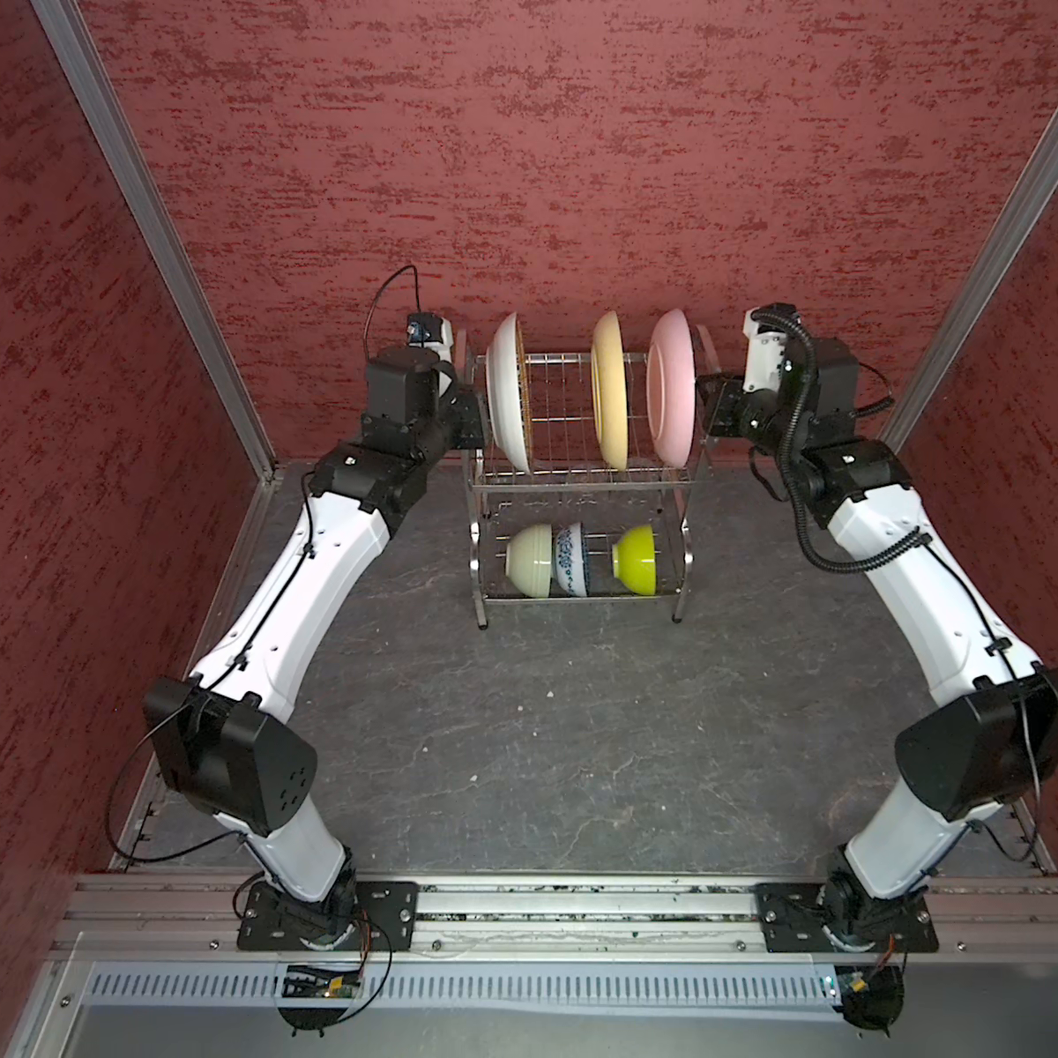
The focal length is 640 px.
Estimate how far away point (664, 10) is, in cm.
71.2
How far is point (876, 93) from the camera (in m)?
0.776
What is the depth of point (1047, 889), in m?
0.791
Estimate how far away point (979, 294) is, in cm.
97.3
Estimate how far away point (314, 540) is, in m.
0.511
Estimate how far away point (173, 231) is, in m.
0.915
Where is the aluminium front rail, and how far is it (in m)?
(512, 945), 0.745 m
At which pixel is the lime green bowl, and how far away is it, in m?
(635, 555), 0.935 m
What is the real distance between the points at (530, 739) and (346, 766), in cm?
25.4
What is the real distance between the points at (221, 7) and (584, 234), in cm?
49.0
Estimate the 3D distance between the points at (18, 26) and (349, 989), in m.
1.118
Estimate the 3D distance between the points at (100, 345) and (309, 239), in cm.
31.1
